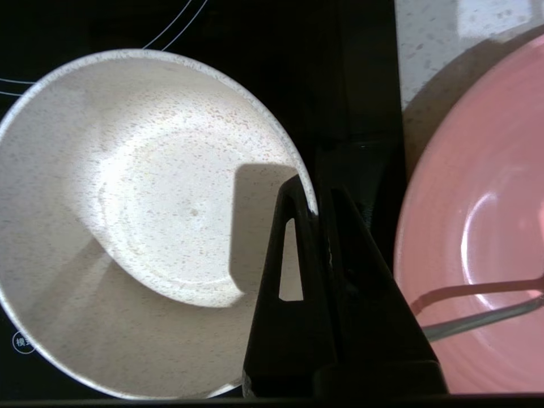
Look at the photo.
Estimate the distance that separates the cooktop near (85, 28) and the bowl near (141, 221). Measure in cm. About 9.0 cm.
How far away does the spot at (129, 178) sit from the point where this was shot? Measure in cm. About 17.0 cm.
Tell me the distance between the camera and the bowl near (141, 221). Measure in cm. About 17.3 cm.
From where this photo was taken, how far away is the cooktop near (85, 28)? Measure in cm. About 16.6 cm.
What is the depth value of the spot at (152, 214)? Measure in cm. About 17.3 cm.
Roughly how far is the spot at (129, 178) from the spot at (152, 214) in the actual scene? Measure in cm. About 1.9 cm.
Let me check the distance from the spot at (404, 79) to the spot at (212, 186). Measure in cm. About 10.1 cm.
